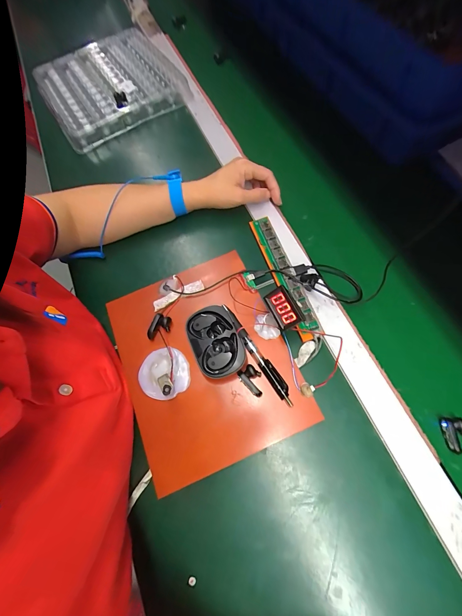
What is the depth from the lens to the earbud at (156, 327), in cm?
35.7
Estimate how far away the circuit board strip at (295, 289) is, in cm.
38.0
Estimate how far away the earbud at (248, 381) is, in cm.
32.4
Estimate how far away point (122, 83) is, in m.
0.523
